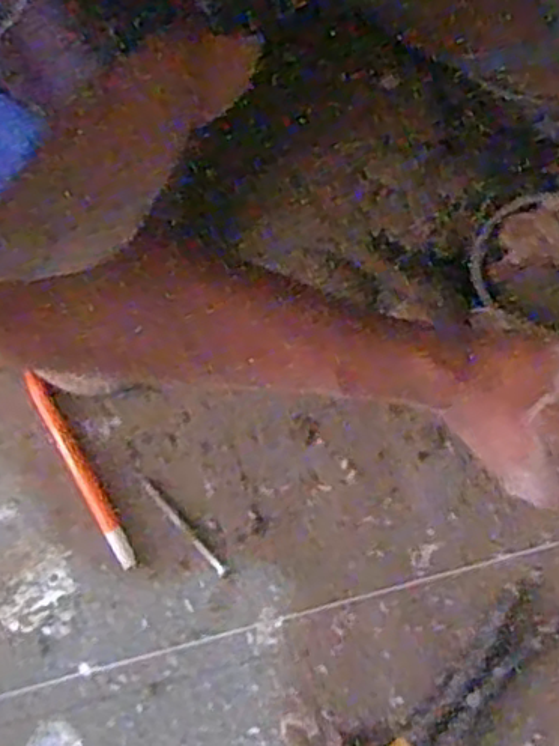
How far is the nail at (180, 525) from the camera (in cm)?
49.4
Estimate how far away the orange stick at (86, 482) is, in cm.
49.9
